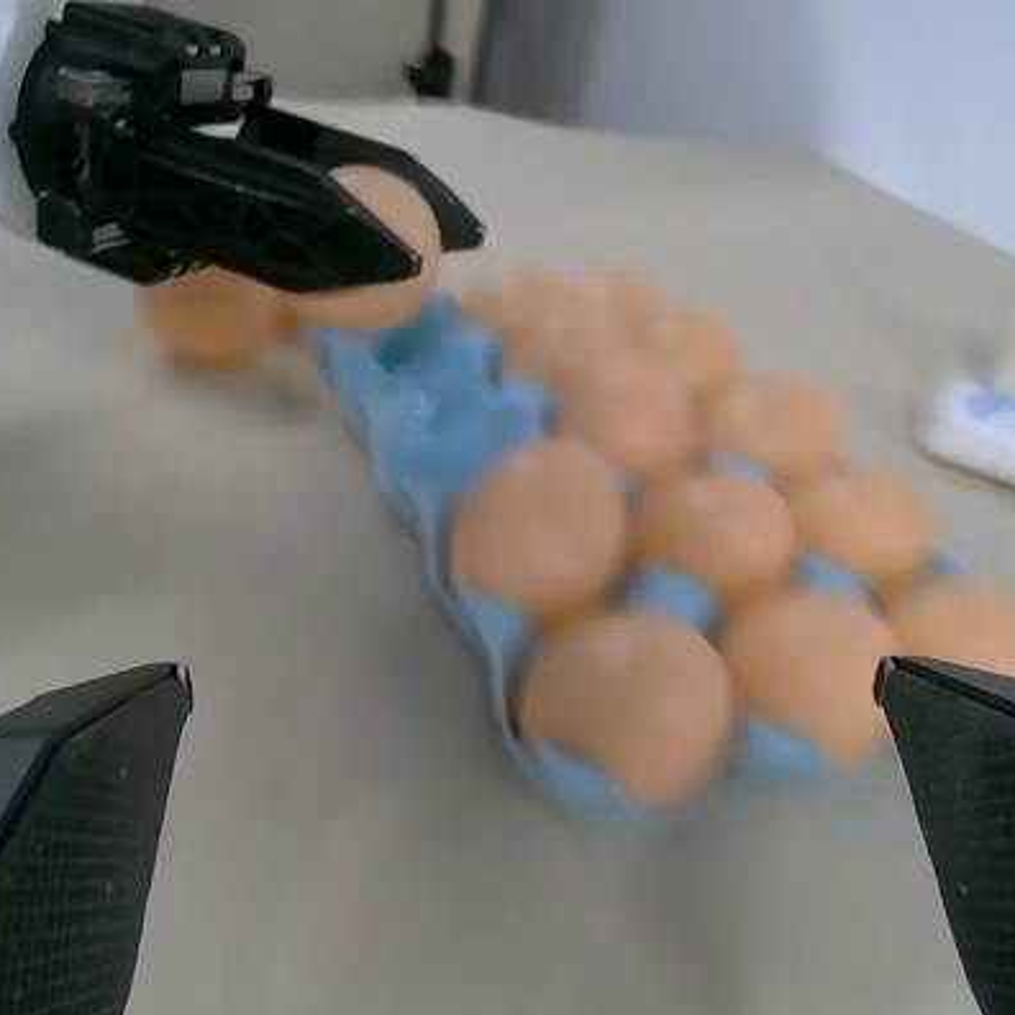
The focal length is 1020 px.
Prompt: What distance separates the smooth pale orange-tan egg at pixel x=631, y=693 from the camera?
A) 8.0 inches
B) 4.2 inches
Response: A) 8.0 inches

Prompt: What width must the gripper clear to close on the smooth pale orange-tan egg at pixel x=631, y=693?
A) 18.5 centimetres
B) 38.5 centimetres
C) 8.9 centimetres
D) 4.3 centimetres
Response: D) 4.3 centimetres

